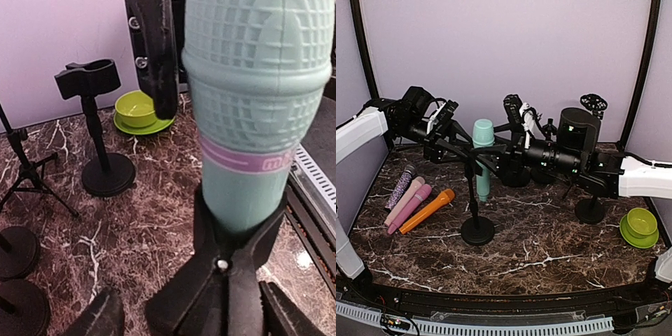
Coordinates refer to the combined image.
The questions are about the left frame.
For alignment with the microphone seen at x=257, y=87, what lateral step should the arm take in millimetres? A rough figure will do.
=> 17 to the right
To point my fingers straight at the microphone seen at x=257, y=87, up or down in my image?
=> up
